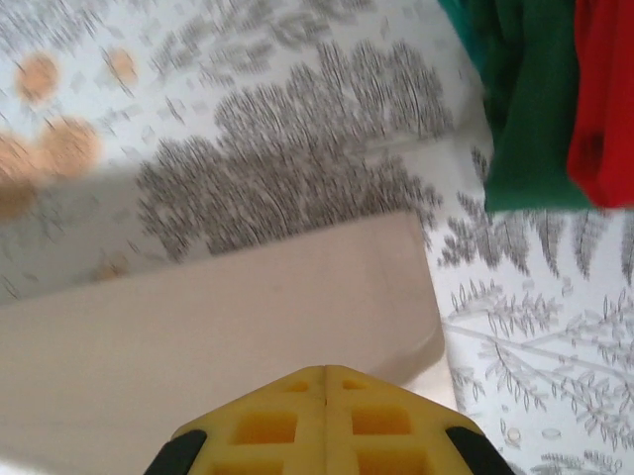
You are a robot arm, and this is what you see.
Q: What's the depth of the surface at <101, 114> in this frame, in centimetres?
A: 18.9 centimetres
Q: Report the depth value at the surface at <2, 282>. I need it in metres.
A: 0.202 metres
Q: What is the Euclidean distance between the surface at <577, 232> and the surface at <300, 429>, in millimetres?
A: 161 millimetres
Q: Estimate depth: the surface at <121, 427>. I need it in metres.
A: 0.195 metres
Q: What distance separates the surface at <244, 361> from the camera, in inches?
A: 7.4 inches
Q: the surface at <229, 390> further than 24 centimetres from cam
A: no
